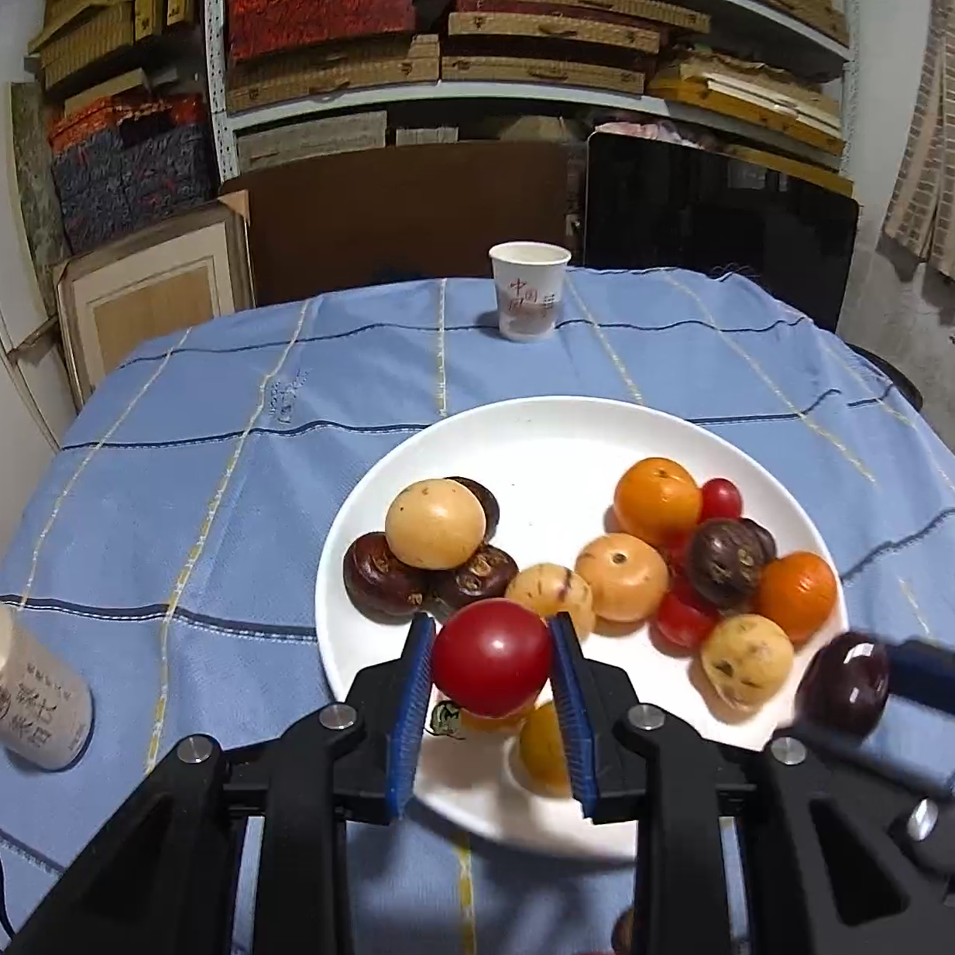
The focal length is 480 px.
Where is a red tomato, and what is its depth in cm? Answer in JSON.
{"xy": [491, 657], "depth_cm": 10.3}
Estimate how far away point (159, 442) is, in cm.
32.5
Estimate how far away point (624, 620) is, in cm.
20.6
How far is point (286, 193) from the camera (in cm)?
91.1
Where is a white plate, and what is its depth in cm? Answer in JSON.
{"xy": [558, 434], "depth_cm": 29.2}
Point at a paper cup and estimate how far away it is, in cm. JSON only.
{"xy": [526, 292], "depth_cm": 38.4}
